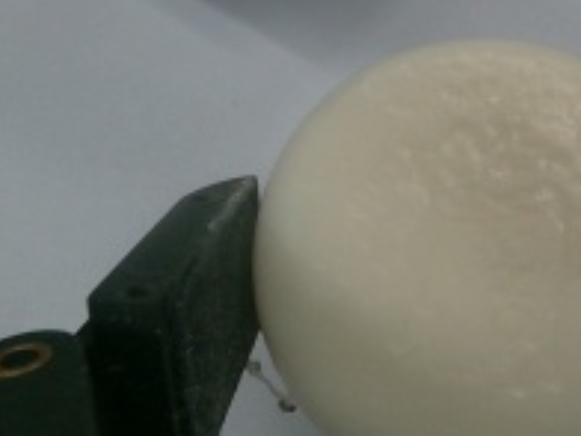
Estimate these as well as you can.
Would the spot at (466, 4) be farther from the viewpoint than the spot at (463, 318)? Yes.
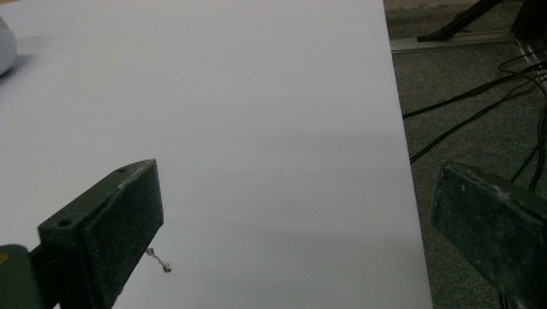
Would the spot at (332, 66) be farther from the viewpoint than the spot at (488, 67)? No.
